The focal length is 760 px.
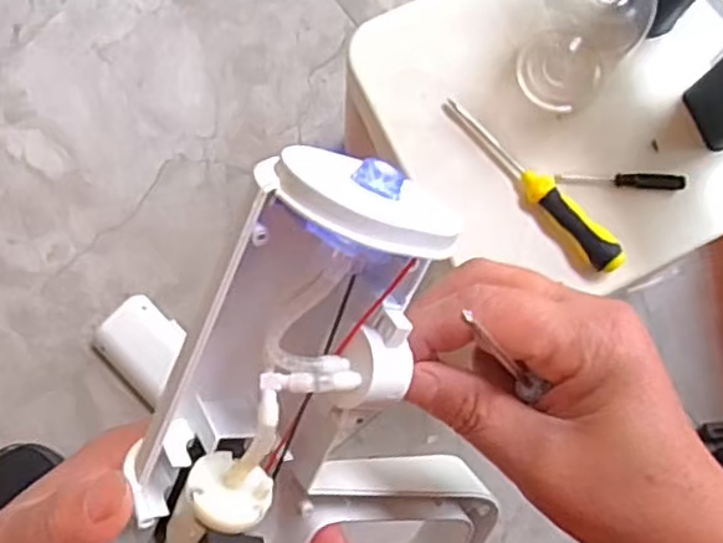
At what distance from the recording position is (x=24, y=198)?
767 mm

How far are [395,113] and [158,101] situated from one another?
1.122 feet

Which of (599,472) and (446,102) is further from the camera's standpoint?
(446,102)

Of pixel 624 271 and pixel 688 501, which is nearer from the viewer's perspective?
pixel 688 501

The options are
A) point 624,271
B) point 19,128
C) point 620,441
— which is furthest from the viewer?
point 19,128

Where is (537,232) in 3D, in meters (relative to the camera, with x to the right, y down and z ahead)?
(0.120, -0.026, 0.520)

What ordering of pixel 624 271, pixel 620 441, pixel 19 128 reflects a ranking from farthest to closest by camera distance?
1. pixel 19 128
2. pixel 624 271
3. pixel 620 441

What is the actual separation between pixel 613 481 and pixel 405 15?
1.345ft

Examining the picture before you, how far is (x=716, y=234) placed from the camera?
0.525 m

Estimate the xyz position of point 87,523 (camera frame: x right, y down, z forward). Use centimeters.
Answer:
(-7.8, 7.2, 21.7)

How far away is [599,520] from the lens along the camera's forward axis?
0.763 ft

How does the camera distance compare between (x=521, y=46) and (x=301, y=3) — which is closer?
(x=521, y=46)

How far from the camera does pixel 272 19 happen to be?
79.6cm

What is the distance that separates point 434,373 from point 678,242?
339 mm

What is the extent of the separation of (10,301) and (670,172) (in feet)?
2.000

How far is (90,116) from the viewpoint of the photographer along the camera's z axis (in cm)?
78.1

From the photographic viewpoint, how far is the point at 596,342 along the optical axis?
0.759 ft

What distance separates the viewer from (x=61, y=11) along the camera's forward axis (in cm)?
80.2

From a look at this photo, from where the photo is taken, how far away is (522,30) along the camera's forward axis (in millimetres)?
543

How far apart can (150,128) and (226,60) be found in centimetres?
10.5

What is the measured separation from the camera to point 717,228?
52.7 cm

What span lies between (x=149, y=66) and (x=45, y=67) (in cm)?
11.0

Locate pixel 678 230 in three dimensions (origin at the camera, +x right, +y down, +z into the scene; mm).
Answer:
(219, -28, 528)
